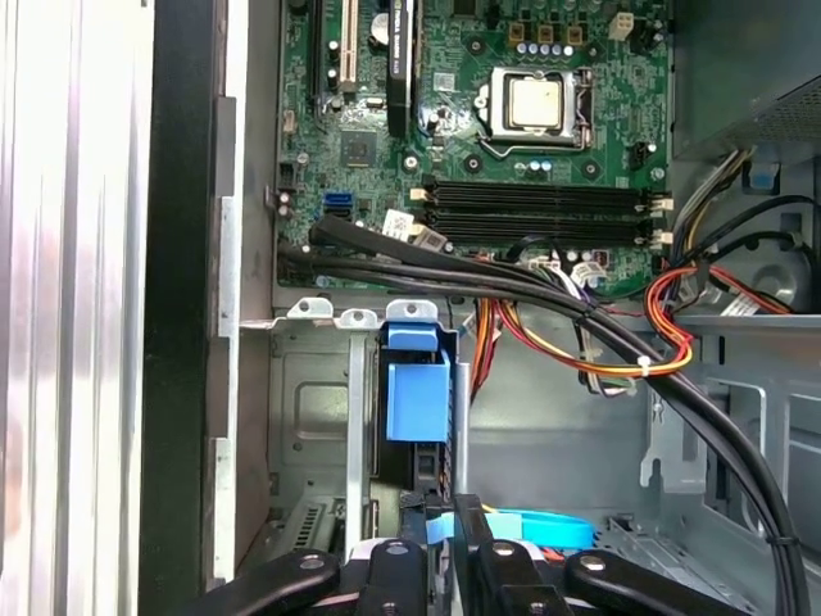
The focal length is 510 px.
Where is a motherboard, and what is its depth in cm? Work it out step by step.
Location: (459, 127)
Edges: (279, 141), (665, 147)
Span in pixels = √((665 - 279)² + (147 - 141)²) = 386 px
True span ≈ 24.5 cm
Depth = focal length · true span / span in pixels = 510 · 24.5 / 386 = 32.4 cm
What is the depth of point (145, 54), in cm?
32.1
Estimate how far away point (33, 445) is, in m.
0.317
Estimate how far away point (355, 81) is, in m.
0.304
